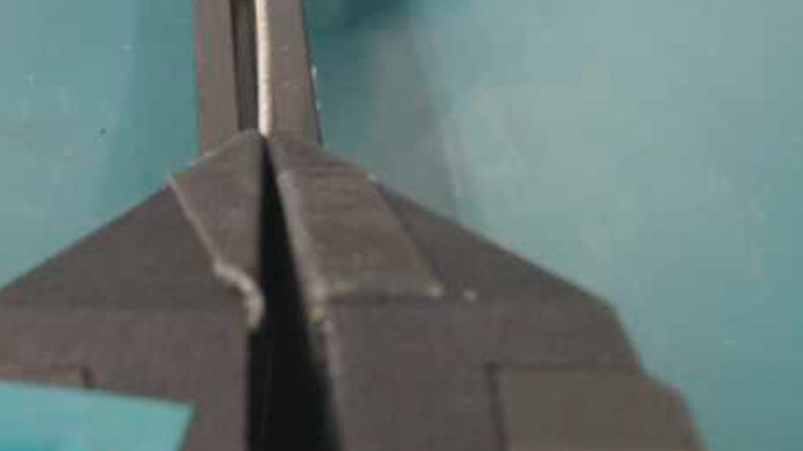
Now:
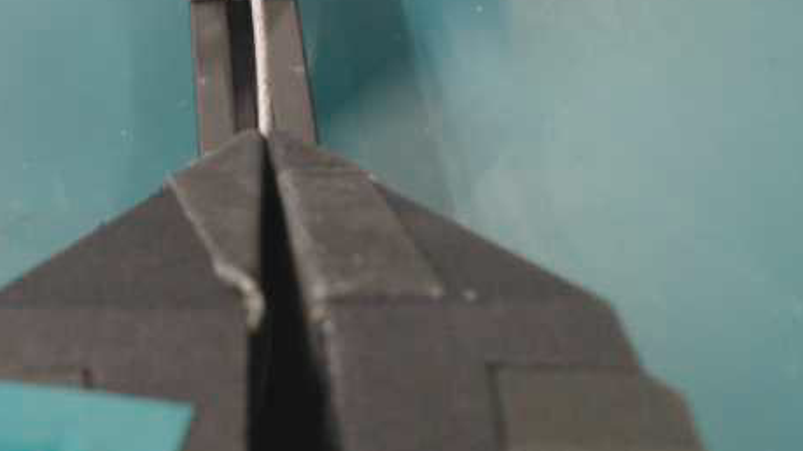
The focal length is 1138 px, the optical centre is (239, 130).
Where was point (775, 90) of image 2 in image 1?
[754, 14]
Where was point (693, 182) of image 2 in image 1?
[670, 99]
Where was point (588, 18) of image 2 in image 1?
out of view
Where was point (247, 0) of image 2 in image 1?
out of view
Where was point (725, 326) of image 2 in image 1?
[692, 231]
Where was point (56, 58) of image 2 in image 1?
out of view
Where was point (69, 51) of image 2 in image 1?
out of view
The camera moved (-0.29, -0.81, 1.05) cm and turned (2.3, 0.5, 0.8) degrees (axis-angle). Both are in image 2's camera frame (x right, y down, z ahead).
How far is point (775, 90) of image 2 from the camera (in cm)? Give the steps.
In image 1: (754, 14)
Lens distortion: small
With the camera's turn undone = (754, 14) rotated by (-2.3, -0.5, -0.8) degrees = (739, 53)
Shift in y = 53 - 90 = -37 px
Pixels from centre = 53 - 130 = -77 px
Depth = (focal length * move down - pixels from centre * move ahead) / shift = (1138 * (-0.81) - (-77) * 1.05) / (-37) = (-921.78 - (-80.85)) / (-37) = -840.93 / (-37) = 22.7 cm
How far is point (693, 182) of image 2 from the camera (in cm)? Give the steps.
In image 1: (670, 99)
Lens distortion: small
With the camera's turn undone = (670, 99) rotated by (-2.3, -0.5, -0.8) degrees = (658, 139)
Shift in y = 139 - 182 = -43 px
Pixels from centre = 139 - 130 = 9 px
Depth = (focal length * move down - pixels from centre * move ahead) / shift = (1138 * (-0.81) - 9 * 1.05) / (-43) = (-921.78 - 9.45) / (-43) = -931.23 / (-43) = 21.7 cm
